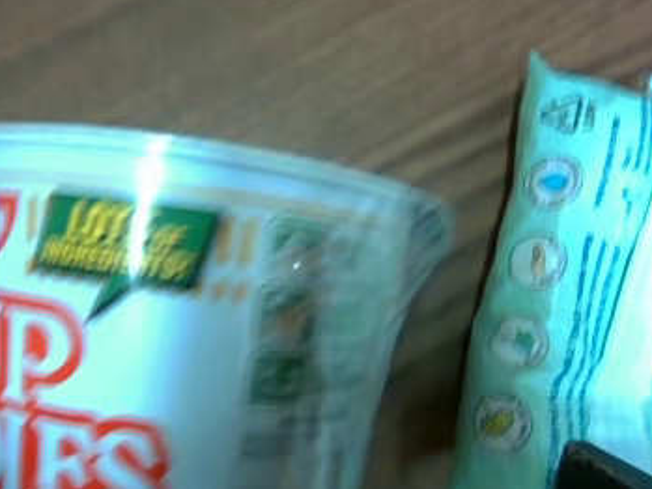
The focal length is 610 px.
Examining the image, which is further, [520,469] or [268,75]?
[268,75]

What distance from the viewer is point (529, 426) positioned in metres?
0.13

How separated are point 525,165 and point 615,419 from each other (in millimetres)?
59

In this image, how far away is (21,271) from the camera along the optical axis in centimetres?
8.0

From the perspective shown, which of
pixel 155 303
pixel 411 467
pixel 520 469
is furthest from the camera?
pixel 411 467

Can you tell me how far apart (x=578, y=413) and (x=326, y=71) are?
0.11 meters

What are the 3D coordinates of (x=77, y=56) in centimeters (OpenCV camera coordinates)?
(-7.7, -5.8, 17.9)

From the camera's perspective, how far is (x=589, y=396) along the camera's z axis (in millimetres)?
134

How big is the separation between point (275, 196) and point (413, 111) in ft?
0.35

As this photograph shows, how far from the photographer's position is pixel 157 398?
7.9cm

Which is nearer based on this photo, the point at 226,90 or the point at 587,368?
the point at 587,368

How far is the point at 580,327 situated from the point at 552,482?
0.108 ft

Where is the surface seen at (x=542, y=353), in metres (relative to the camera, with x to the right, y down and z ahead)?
(0.046, 0.024, 0.137)

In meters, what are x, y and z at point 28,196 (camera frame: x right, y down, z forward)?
(-0.041, -0.007, 0.079)

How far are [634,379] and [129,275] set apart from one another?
111mm

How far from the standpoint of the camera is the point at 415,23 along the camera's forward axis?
184 millimetres

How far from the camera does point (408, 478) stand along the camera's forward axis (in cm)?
16.1

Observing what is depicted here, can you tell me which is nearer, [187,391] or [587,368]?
[187,391]

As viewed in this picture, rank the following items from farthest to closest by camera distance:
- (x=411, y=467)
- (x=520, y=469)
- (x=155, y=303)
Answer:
1. (x=411, y=467)
2. (x=520, y=469)
3. (x=155, y=303)

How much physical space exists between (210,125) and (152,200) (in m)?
0.10

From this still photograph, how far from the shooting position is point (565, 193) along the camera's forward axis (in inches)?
5.44

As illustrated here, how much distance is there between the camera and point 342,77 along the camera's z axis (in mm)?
180

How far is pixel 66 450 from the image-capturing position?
79 mm
